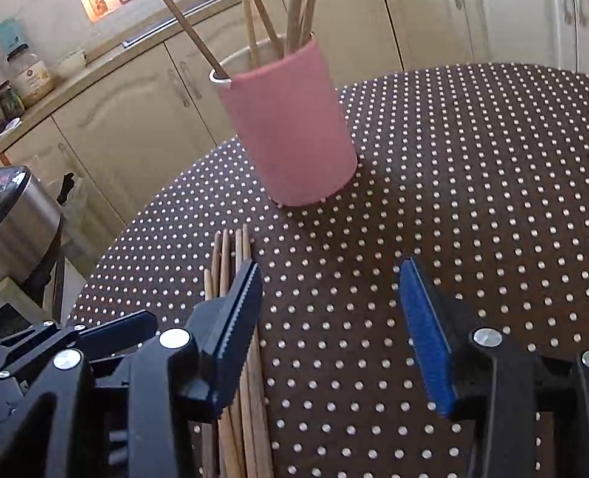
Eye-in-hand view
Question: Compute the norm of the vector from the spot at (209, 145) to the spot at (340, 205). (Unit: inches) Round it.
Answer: The spot at (340, 205) lies at a distance from the spot at (209, 145) of about 41 in.

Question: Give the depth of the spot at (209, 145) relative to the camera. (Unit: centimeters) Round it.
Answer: Relative to the camera, the spot at (209, 145) sits at a depth of 123 cm.

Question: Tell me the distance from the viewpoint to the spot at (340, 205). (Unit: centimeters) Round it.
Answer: The spot at (340, 205) lies at roughly 27 cm from the camera.

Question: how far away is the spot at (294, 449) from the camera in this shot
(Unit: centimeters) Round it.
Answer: The spot at (294, 449) lies at roughly 16 cm from the camera.

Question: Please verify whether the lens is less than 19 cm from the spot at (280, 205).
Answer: nope

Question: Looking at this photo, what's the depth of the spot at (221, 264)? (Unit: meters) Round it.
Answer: The distance from the camera to the spot at (221, 264) is 0.27 m.

